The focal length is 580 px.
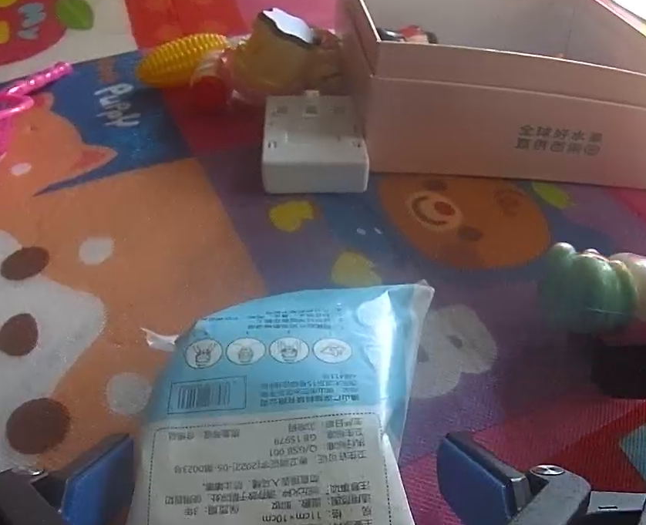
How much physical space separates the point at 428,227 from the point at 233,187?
9.2 centimetres

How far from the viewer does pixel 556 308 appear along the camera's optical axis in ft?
0.627

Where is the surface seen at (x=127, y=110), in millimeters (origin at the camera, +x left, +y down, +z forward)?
(119, -95, 333)

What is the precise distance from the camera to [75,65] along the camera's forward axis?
0.390m

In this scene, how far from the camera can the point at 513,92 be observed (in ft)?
0.830

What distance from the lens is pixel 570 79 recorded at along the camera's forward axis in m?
0.248

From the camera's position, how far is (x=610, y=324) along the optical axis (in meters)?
0.179

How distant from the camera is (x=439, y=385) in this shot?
0.186m

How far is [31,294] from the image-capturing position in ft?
0.689

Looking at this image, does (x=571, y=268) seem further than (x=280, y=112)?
No

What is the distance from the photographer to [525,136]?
0.269 metres

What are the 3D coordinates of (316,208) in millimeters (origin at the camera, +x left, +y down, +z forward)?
(3, -24, 258)

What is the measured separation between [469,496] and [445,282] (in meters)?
0.116

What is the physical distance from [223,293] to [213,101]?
0.157 meters

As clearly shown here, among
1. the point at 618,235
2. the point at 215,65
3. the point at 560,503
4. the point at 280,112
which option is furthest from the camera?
the point at 215,65

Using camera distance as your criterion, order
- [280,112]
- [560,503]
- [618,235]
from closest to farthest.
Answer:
[560,503]
[618,235]
[280,112]

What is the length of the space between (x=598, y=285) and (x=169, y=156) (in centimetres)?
21.4

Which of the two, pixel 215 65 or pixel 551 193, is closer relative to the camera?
pixel 551 193

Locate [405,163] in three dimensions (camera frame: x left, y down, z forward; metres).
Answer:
(-0.041, -0.049, 0.279)

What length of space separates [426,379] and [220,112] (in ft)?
0.690

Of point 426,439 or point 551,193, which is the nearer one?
point 426,439

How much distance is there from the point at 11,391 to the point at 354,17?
249 millimetres

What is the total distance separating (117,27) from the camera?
443 mm
